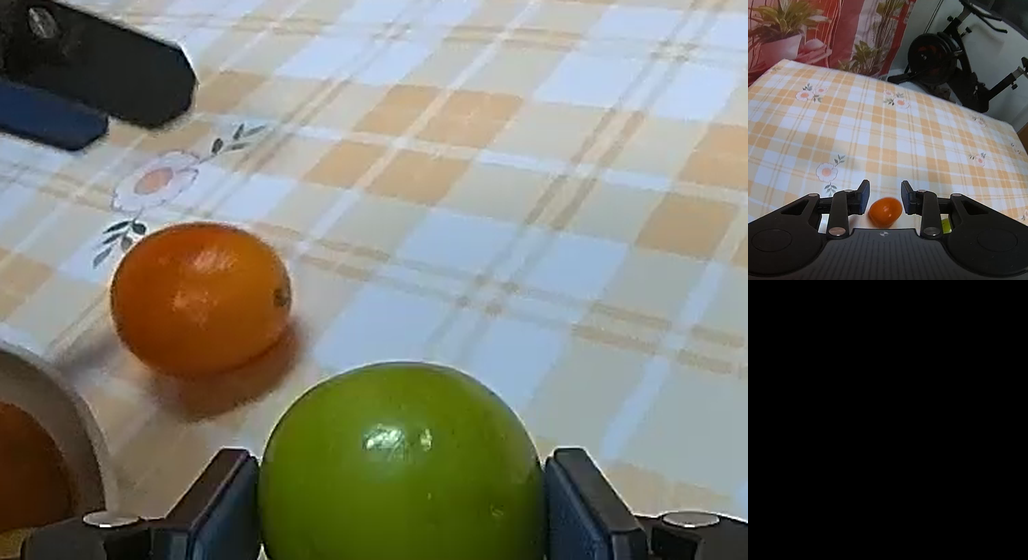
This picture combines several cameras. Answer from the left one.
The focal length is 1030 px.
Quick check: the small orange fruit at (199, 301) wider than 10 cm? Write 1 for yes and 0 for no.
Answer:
0
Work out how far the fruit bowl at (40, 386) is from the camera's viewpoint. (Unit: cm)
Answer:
20.6
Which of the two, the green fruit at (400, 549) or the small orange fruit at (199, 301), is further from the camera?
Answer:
small orange fruit
